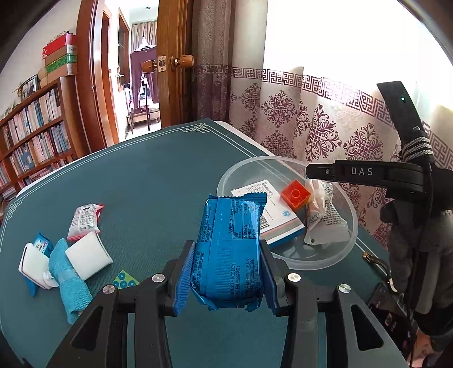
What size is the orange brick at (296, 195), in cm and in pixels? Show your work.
True size ~ 3.6 cm
Edges: (287, 185), (304, 205)
Size in the image = sqrt((304 - 287)**2 + (205 - 185)**2) = 26 px
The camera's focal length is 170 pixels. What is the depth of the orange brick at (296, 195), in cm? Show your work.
Distance from the camera = focal length * true size / size in the image = 170 * 3.6 / 26 = 23.5 cm
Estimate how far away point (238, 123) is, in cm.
76.1
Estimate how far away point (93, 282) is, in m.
0.155
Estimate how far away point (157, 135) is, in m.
0.446
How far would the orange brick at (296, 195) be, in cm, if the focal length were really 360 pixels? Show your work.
Distance from the camera = focal length * true size / size in the image = 360 * 3.6 / 26 = 49.8 cm
